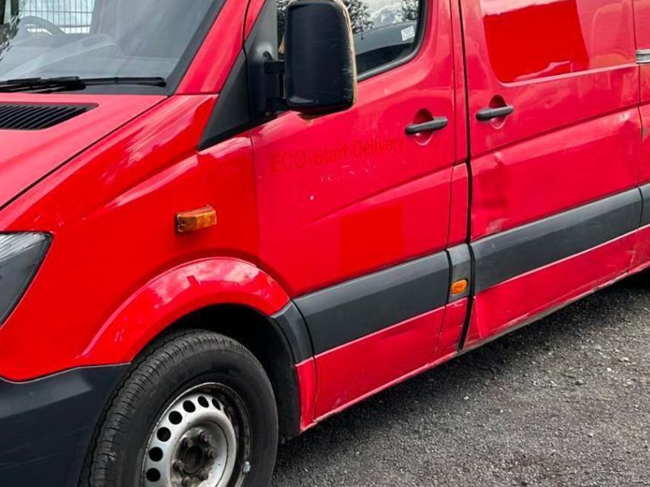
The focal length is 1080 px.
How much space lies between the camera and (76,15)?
3526mm

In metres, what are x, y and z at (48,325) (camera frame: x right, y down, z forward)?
(-0.71, 0.21, 2.79)

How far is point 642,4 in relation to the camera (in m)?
5.30

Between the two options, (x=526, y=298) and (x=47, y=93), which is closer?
(x=47, y=93)

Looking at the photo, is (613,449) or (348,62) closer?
(348,62)

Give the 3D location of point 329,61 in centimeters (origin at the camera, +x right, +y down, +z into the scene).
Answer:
(1, -53, 310)

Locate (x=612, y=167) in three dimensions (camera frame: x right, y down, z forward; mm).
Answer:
(1322, -359, 5109)

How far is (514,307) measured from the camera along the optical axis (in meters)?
4.60

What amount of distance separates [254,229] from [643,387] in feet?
7.95

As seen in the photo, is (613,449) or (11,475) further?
(613,449)

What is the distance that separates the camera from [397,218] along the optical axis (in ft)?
12.7

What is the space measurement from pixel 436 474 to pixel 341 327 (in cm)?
75

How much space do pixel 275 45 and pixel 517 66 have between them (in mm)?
1406

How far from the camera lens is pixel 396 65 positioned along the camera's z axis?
3.79 m

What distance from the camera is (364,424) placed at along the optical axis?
450cm

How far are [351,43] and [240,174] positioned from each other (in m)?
0.52

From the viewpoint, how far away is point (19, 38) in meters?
3.63

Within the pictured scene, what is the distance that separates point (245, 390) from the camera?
11.0 feet

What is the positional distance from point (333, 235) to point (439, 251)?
63cm

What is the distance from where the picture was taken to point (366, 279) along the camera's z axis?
3784 mm

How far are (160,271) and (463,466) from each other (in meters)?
1.62
